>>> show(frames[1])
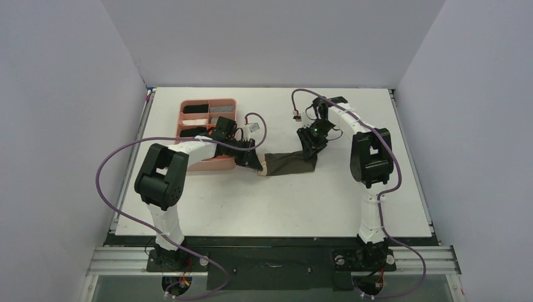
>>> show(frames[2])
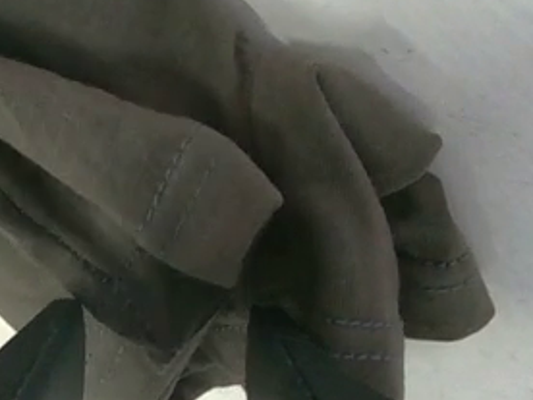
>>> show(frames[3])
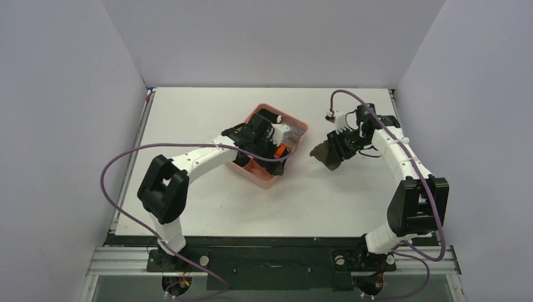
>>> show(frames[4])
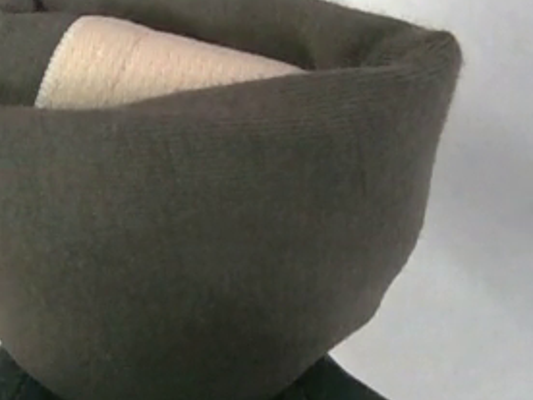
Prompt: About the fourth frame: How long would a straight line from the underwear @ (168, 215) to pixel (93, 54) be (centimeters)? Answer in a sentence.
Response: The 3D distance between the underwear @ (168, 215) and pixel (93, 54) comes to 2.0 cm.

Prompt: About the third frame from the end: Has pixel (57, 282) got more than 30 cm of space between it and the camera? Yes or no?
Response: no

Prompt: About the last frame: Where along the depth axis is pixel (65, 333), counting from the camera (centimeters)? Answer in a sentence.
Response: The range from the camera to pixel (65, 333) is 9.0 cm.

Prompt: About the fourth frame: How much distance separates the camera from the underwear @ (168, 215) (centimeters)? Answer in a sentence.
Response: The camera's distance to the underwear @ (168, 215) comes out to 8.1 cm.

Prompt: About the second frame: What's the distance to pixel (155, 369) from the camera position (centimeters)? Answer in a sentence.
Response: Pixel (155, 369) appears at a camera distance of 16.1 cm.

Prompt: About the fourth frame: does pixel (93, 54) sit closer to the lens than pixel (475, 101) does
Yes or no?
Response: yes

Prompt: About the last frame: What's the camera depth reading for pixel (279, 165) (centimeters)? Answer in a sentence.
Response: The estimated depth of pixel (279, 165) from the camera is 8.0 cm.

